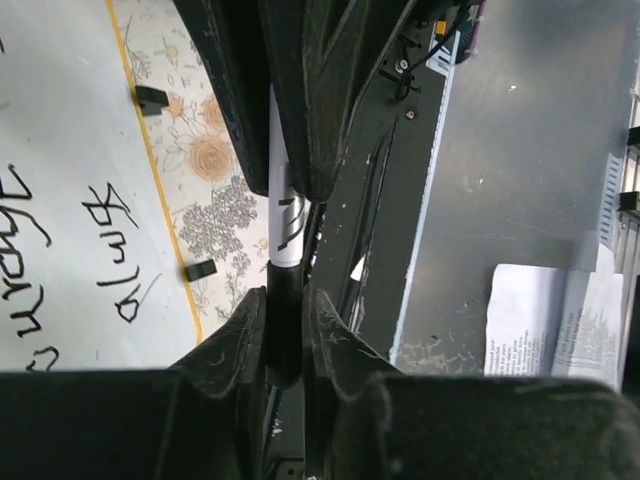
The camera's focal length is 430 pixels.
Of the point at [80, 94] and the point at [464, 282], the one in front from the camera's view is the point at [80, 94].
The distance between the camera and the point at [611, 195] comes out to 0.705 m.
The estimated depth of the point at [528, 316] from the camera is 0.589 m.
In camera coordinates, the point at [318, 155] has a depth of 0.107 m.
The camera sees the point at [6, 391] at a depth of 0.032 m.
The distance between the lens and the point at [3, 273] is 0.190 m.
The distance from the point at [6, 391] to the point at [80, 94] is 0.290 m.
